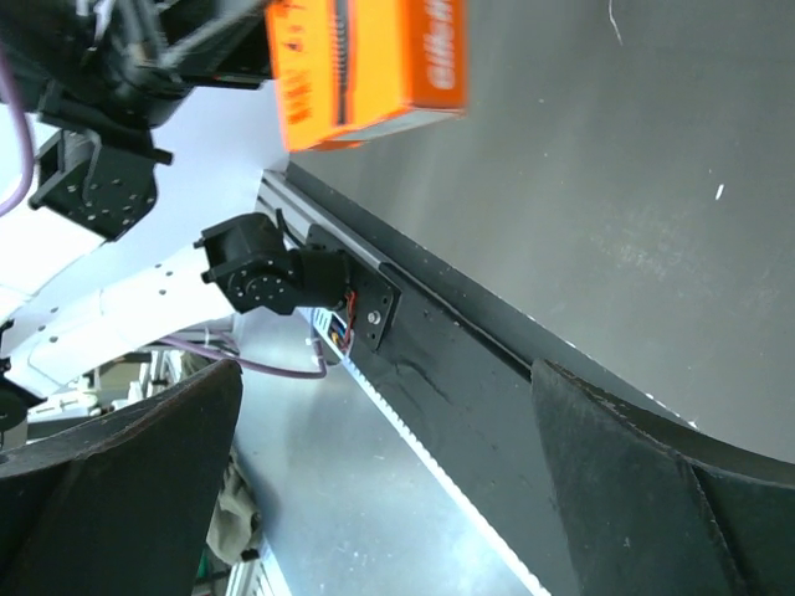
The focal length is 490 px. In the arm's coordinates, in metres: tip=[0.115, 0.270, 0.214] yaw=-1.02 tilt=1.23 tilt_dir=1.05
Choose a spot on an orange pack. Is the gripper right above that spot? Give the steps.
Orange pack: pixel (365, 68)
Where the gripper would land: (677, 363)
Error right in the picture ≈ 0.001 m
Error up in the picture ≈ 0.093 m
Picture right, in the arm's axes = (cos(yaw), sin(yaw)) = (cos(-1.02), sin(-1.02)) = (0.523, -0.852)
Picture up, in the arm's axes = (-sin(yaw), cos(yaw)) = (0.852, 0.523)
Move = error right × picture right + error up × picture up = 0.001 × (0.523, -0.852) + 0.093 × (0.852, 0.523) = (0.080, 0.048) m
Goal = tip + move = (0.115, 0.270) + (0.080, 0.048) = (0.195, 0.318) m
Length of the move = √(0.080² + 0.048²) = 0.093 m
Lined up (within 0.02 m)? 0.093 ≥ 0.02, so no
